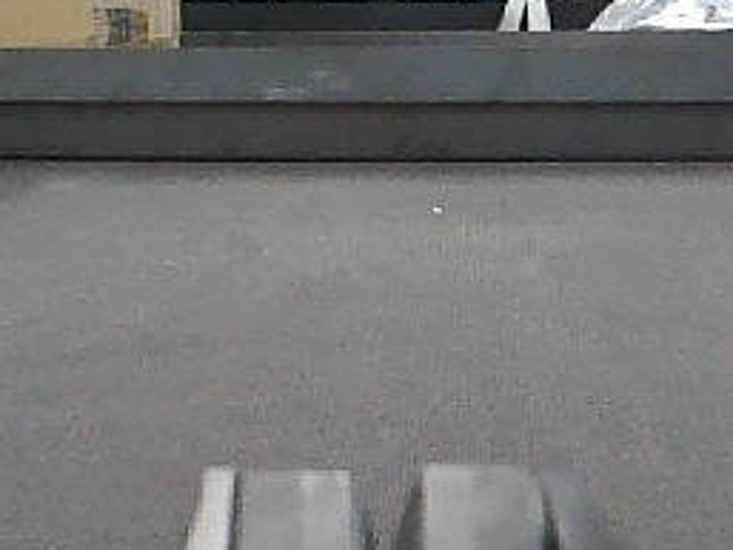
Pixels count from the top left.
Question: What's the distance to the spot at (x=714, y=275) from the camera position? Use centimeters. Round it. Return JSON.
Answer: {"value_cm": 68}

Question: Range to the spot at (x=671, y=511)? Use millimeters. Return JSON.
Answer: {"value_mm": 473}

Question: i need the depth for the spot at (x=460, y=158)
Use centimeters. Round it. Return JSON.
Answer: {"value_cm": 90}

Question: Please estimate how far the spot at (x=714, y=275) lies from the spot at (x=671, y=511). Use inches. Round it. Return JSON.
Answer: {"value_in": 9}

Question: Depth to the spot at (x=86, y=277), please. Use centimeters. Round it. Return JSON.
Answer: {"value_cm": 71}

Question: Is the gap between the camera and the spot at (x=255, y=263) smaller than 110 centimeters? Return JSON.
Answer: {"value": true}

